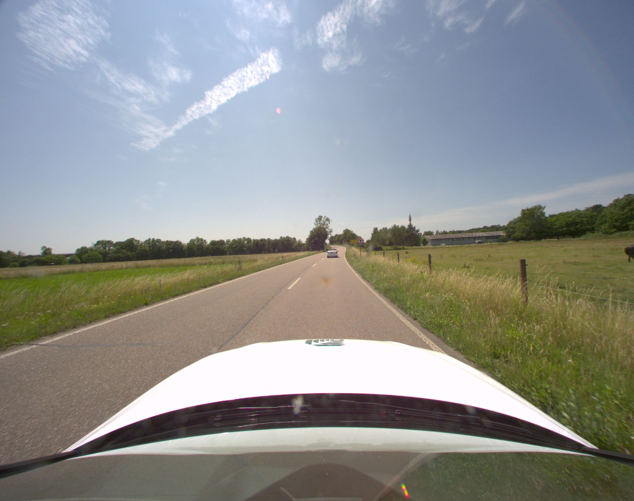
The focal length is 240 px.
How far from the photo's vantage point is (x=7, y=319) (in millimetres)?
5541

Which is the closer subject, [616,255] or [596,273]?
[596,273]

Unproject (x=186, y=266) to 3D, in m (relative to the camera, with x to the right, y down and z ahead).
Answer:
(-25.60, 3.17, 44.98)

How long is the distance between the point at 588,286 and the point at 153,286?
58.4 ft

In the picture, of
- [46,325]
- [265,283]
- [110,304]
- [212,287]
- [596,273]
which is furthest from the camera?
[596,273]

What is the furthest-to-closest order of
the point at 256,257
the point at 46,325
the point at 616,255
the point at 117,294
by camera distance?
1. the point at 256,257
2. the point at 616,255
3. the point at 117,294
4. the point at 46,325

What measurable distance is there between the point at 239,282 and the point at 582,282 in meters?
16.1

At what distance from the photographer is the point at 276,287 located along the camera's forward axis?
968cm

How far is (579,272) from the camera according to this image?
47.2 feet

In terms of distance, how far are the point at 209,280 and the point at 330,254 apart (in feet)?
84.4

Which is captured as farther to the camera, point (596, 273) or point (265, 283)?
point (596, 273)

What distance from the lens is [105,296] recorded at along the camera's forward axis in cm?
731

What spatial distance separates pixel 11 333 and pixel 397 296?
8.18 meters

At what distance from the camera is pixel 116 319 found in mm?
5414

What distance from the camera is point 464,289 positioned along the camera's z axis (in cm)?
689

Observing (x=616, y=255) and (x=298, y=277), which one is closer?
(x=298, y=277)

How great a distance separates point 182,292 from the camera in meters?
8.59

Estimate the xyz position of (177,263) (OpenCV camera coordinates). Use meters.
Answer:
(-26.95, 2.68, 44.57)

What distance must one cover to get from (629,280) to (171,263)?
53.9m

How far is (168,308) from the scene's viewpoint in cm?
635

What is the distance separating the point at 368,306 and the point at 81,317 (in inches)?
259

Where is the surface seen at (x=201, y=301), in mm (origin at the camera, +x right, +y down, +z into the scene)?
(-3583, 1557, 7104)

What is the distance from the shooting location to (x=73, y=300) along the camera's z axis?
7.28 meters
